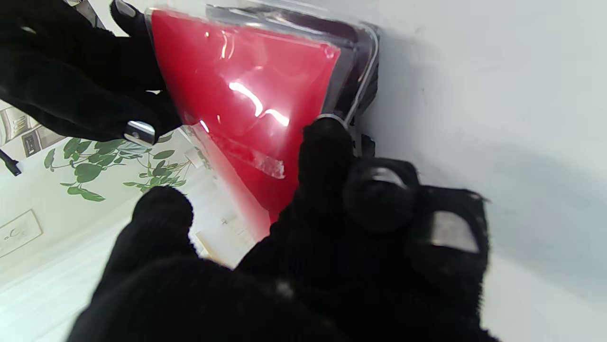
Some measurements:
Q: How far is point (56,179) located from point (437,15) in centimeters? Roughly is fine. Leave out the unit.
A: 103
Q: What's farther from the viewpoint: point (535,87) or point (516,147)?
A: point (516,147)
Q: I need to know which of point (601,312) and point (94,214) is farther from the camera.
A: point (94,214)
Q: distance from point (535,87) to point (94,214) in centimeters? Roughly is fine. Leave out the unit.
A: 88
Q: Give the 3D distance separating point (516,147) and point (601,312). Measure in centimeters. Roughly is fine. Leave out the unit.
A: 13
